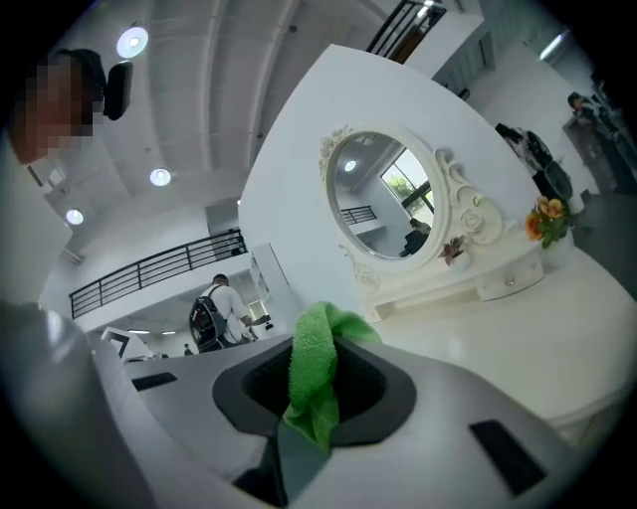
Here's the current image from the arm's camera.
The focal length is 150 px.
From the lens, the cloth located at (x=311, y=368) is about 0.077 meters away.
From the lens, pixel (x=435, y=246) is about 0.421 meters away.
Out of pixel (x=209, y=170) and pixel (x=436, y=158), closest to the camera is pixel (x=436, y=158).
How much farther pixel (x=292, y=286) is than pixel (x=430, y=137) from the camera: 1.414 meters.
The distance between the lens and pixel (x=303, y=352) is 0.081 meters.
